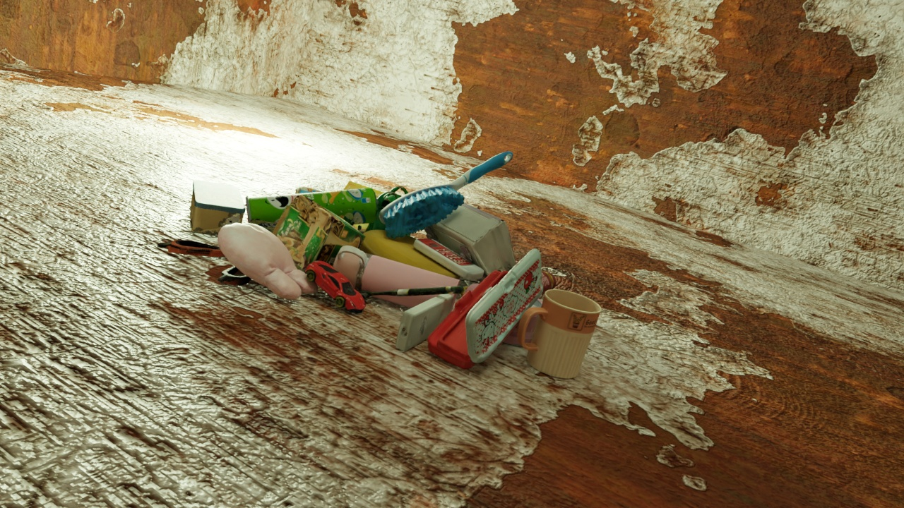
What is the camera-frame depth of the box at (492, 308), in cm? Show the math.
Opposite edges: (538, 250), (444, 360)
Physical size across the line of sight ≈ 20.3 cm
Apparent size = sqrt((538 - 444)^2 + (360 - 250)^2) = 145 px
Focal length ≈ 650 px
Depth = focal length * physical size / apparent size = 650 * 20.3 / 145 = 91.0 cm
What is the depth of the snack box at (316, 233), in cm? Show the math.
Opposite edges: (287, 204), (358, 246)
Physical size across the line of sight ≈ 13.7 cm
Apparent size = sqrt((358 - 287)^2 + (246 - 204)^2) = 82 px
Depth = focal length * physical size / apparent size = 650 * 13.7 / 82 = 108.6 cm
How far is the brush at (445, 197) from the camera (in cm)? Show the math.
Opposite edges: (379, 215), (512, 157)
Physical size across the line of sight ≈ 27.7 cm
Apparent size = sqrt((512 - 379)^2 + (215 - 157)^2) = 145 px
Depth = focal length * physical size / apparent size = 650 * 27.7 / 145 = 124.2 cm
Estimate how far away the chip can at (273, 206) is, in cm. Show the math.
Opposite edges: (245, 206), (376, 206)
Physical size across the line of sight ≈ 24.3 cm
Apparent size = 376 - 245 = 131 px
Depth = focal length * physical size / apparent size = 650 * 24.3 / 131 = 120.6 cm
